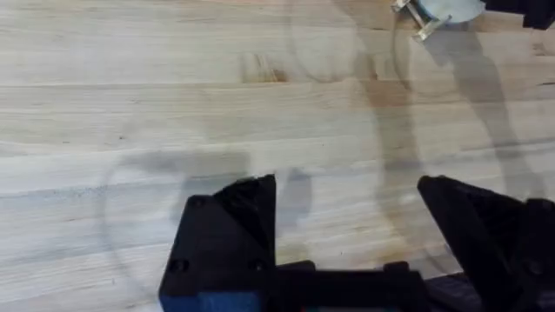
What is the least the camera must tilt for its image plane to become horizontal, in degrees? 16
